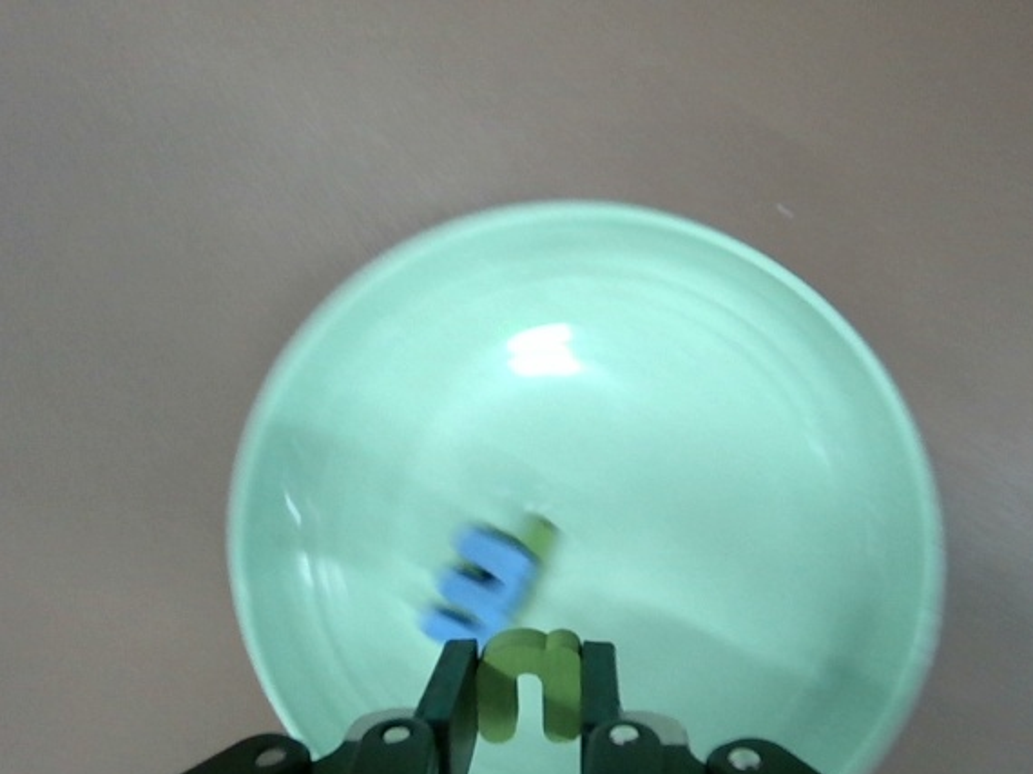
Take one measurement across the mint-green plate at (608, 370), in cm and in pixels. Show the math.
Physical span ≈ 19.3 cm
Edge pixels: (238, 464), (936, 507)
Span in the image = sqrt((936 - 238)^2 + (507 - 464)^2) = 699 px
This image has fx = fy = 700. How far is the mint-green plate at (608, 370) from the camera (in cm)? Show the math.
Depth = focal length * physical span / span in the image = 700 * 19.3 / 699 = 19.3 cm
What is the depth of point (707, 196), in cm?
20.8
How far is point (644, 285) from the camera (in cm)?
20.2
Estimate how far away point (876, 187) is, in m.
0.20
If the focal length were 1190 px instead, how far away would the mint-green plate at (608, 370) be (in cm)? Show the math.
Depth = focal length * physical span / span in the image = 1190 * 19.3 / 699 = 32.9 cm
